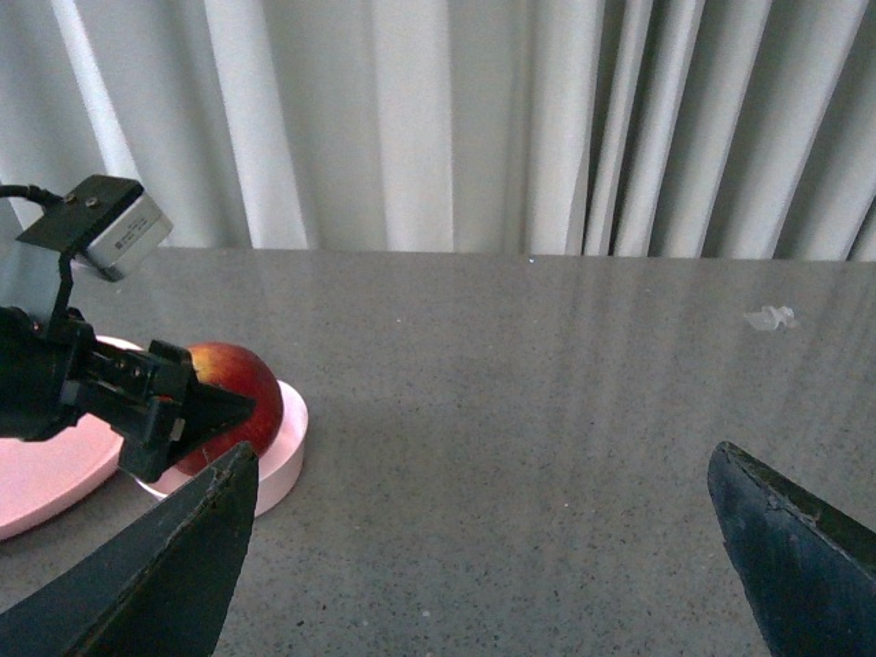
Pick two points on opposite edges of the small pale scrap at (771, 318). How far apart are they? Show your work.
True span ~ 5.4 cm
Edges: (745, 318), (794, 318)
Span in the image = 794 - 745 = 49 px
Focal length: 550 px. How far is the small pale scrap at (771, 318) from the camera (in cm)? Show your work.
Depth = focal length * true span / span in the image = 550 * 5.4 / 49 = 60.6 cm
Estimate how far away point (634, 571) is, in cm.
33.4
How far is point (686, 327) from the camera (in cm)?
56.5
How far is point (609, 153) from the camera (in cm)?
61.9
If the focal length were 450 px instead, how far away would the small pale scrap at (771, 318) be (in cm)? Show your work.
Depth = focal length * true span / span in the image = 450 * 5.4 / 49 = 49.6 cm
